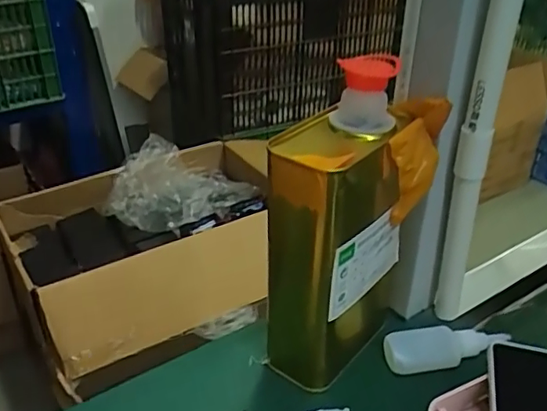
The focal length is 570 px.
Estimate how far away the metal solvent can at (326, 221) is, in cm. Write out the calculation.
Edge pixels: (338, 59), (338, 373)
Actual size ≈ 24.1 cm
Apparent size = 373 - 59 = 314 px
Distance from the camera = focal length * actual size / apparent size = 570 * 24.1 / 314 = 43.7 cm
